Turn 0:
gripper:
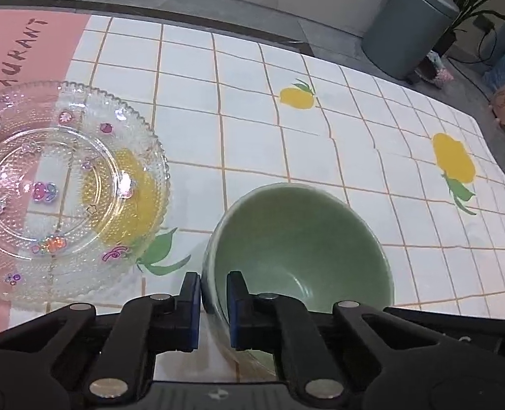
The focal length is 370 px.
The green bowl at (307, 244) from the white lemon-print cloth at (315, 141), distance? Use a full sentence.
The green bowl at (307, 244) and the white lemon-print cloth at (315, 141) sit about 4.8 in from each other.

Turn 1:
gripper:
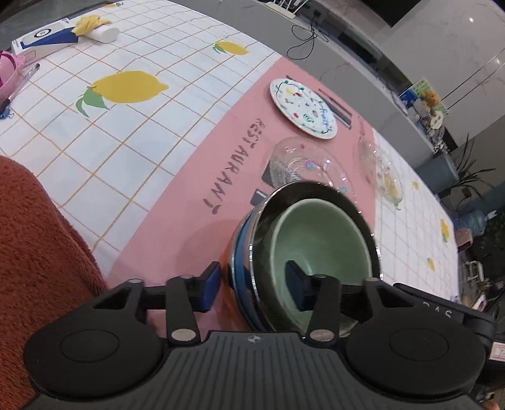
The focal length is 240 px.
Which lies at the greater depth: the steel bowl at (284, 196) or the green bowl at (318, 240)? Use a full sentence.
Of the steel bowl at (284, 196) and the green bowl at (318, 240), the one farther from the camera is the green bowl.

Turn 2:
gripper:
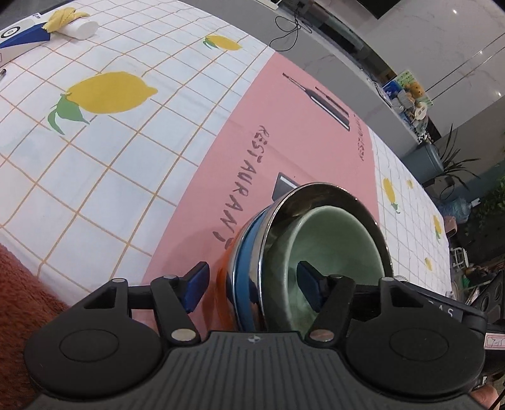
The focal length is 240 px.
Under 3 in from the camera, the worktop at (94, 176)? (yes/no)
no

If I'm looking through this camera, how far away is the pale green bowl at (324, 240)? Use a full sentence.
The pale green bowl at (324, 240) has a depth from the camera of 6.3 in.

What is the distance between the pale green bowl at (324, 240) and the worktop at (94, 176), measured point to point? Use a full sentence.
The distance from the pale green bowl at (324, 240) to the worktop at (94, 176) is 7.3 in.

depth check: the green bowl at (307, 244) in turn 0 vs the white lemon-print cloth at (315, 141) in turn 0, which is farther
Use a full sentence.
As for the green bowl at (307, 244) in turn 0 and the white lemon-print cloth at (315, 141) in turn 0, the farther away is the white lemon-print cloth.

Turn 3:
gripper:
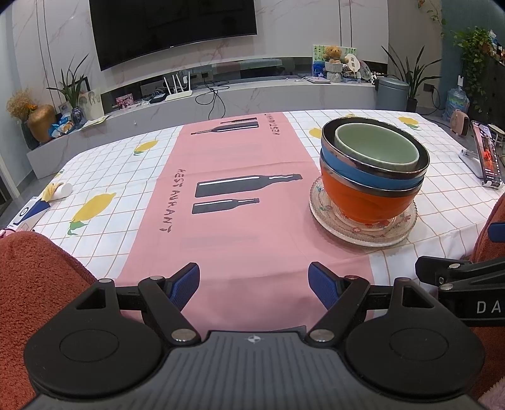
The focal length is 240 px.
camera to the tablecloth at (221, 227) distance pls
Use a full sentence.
The z-distance from the camera to the tablecloth at (221, 227) is 12.0 in.

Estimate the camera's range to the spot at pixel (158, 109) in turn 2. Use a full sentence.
From the lens, the spot at pixel (158, 109) in turn 2 is about 8.5 in away.

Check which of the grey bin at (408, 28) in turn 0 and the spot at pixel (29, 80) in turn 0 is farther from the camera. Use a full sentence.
Depth comparison of the grey bin at (408, 28) in turn 0 and the spot at pixel (29, 80) in turn 0: the farther is the grey bin at (408, 28) in turn 0.

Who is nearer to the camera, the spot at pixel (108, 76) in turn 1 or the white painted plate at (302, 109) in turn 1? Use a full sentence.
Depth-wise, of the spot at pixel (108, 76) in turn 1 and the white painted plate at (302, 109) in turn 1, the nearer is the spot at pixel (108, 76) in turn 1.

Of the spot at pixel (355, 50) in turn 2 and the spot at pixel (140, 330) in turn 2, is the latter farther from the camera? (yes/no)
no

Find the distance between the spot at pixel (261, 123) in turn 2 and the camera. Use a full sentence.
The spot at pixel (261, 123) in turn 2 lies at roughly 11.4 in from the camera.

